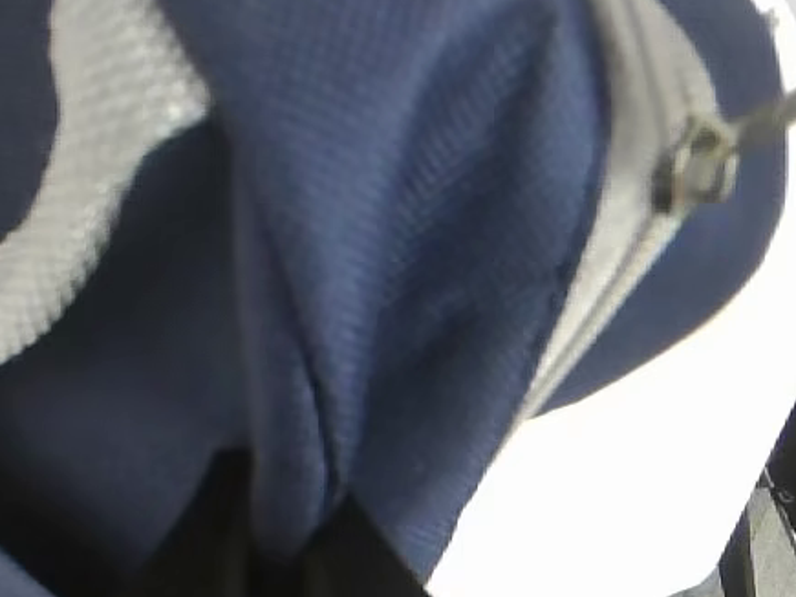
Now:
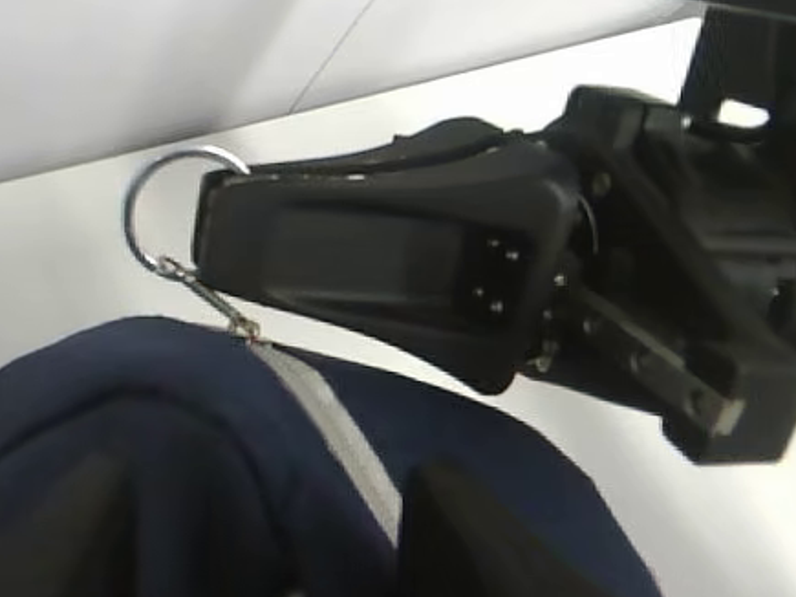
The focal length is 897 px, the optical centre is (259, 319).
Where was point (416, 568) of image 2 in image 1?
on the gripper
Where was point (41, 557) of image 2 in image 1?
on the gripper
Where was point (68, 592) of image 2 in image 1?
on the gripper
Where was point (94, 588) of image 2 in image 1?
on the gripper
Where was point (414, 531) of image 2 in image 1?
on the gripper
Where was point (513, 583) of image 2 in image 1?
on the gripper
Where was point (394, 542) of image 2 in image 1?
on the gripper
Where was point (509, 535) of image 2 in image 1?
on the gripper
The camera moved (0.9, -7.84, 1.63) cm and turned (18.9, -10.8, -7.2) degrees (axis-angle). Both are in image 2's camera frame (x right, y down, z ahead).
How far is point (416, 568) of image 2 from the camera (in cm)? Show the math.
Same point in image 1: it moves with the camera, so can't triangulate
Depth by eye: about 10.2 cm
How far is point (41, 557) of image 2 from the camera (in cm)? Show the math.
Same point in image 1: it moves with the camera, so can't triangulate
Depth by eye: about 8.7 cm
